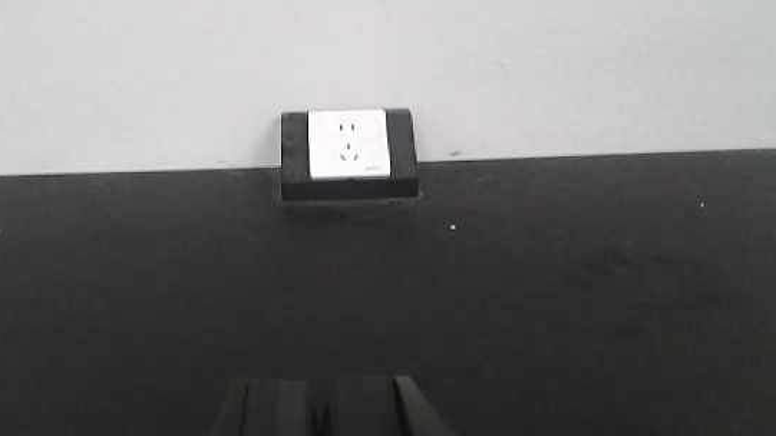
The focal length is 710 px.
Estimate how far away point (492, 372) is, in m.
0.52
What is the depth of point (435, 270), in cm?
63.6
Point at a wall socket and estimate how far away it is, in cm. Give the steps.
Pixel: (347, 141)
Edge pixels: (308, 145), (387, 143)
Apparent span = sqrt((387 - 308)^2 + (145 - 143)^2) = 79 px
Physical span: about 8.4 cm
Distance from the camera = focal length * physical span / apparent span = 710 * 8.4 / 79 = 75.5 cm
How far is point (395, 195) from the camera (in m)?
0.74
